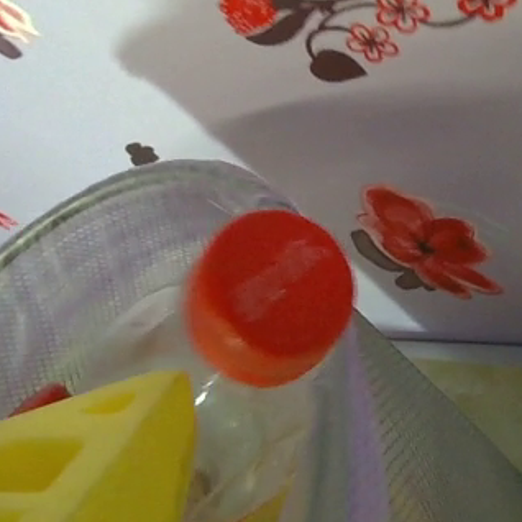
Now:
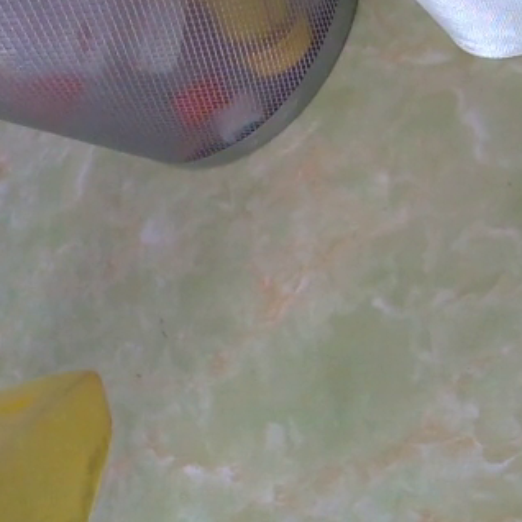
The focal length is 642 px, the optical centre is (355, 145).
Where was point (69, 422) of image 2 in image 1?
on the gripper
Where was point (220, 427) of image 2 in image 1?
out of view
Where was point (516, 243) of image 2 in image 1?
out of view
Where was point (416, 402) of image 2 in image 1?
out of view
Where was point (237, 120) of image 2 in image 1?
out of view
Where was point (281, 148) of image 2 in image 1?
out of view
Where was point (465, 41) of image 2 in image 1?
out of view
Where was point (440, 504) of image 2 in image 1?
out of view
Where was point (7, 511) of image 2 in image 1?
on the gripper
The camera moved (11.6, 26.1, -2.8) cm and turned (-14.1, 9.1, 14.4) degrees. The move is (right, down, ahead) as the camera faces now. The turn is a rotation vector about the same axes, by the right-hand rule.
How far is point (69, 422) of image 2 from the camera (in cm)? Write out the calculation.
In image 1: it moves with the camera, so can't triangulate
Depth: about 8.3 cm
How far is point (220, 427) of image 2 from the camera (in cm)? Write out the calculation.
In image 1: out of view, so can't triangulate
Depth: about 34.3 cm
